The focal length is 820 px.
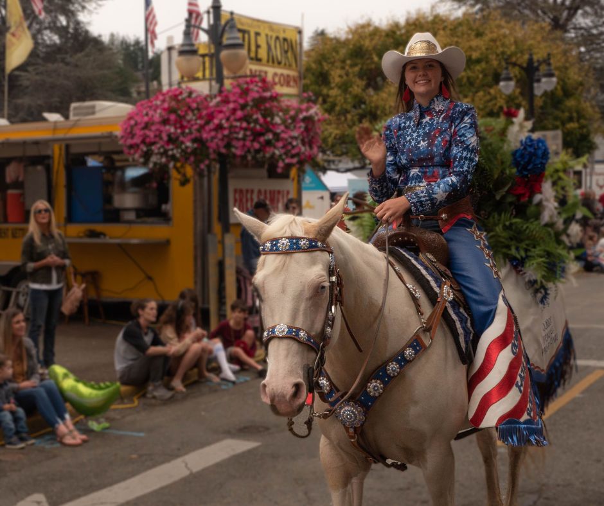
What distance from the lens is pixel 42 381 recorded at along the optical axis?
7383mm

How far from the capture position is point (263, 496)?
5.87 m

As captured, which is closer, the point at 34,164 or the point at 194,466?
the point at 194,466

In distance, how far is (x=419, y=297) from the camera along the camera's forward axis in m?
3.59

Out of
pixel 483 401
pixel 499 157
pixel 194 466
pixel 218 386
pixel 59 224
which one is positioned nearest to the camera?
pixel 483 401

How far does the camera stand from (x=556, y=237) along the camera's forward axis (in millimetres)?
5051

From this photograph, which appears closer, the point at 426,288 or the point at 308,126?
the point at 426,288

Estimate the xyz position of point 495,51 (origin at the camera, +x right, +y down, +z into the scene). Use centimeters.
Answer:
(686, -716, 2900)

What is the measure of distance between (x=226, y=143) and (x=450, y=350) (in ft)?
23.6

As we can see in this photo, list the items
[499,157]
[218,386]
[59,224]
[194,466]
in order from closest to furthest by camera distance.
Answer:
[499,157] → [194,466] → [218,386] → [59,224]

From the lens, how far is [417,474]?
6.30 metres

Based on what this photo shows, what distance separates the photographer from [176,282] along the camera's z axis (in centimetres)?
1230

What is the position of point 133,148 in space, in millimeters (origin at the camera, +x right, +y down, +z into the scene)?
(-2218, -1381, 10727)

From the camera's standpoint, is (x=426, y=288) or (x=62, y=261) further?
(x=62, y=261)

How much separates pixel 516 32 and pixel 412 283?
29110 millimetres

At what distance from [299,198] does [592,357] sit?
17.9 feet

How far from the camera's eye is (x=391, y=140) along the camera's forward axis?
405 cm

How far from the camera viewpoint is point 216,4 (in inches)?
445

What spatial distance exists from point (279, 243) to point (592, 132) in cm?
3171

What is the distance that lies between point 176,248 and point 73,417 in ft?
15.1

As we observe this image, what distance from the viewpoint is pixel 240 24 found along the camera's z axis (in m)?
15.7

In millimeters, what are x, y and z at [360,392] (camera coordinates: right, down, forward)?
(246, 584, 3410)

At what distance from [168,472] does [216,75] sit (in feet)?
20.1
